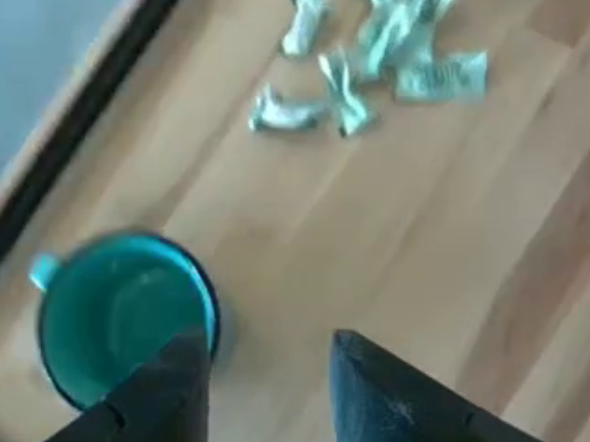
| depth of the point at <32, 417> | 42 centimetres |
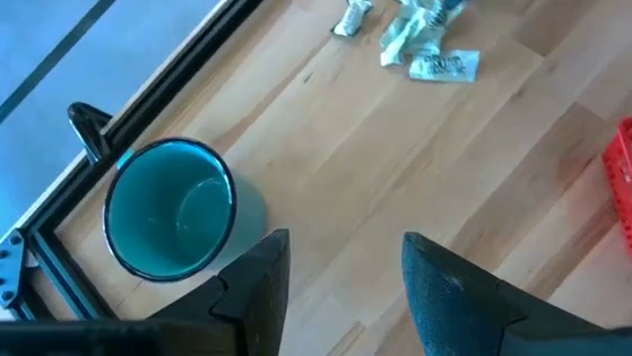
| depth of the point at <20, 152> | 156 centimetres |
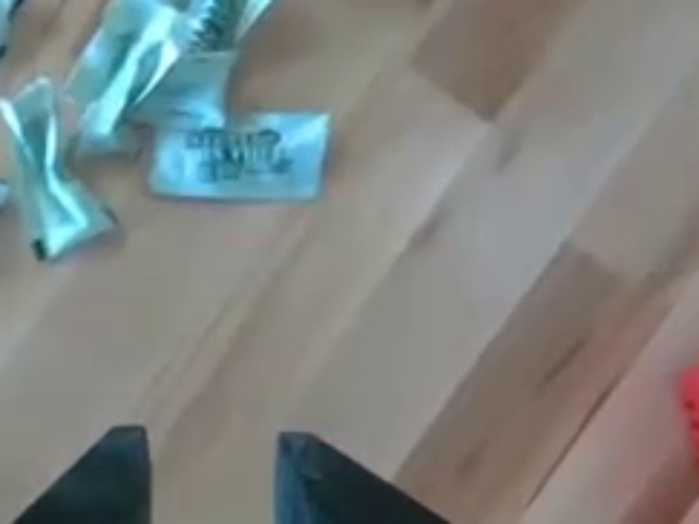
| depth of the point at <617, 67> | 37 centimetres |
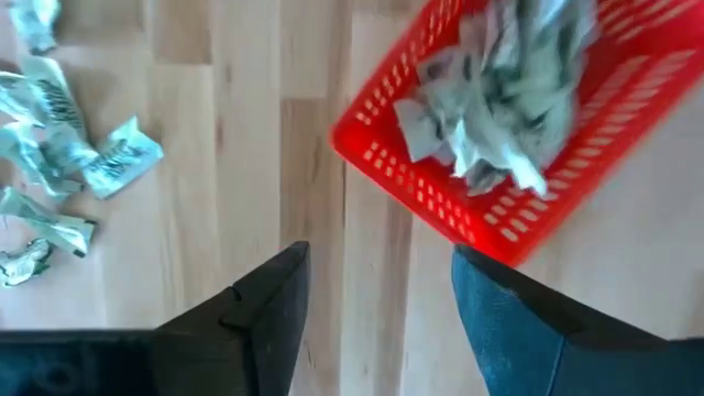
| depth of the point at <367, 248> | 24 centimetres |
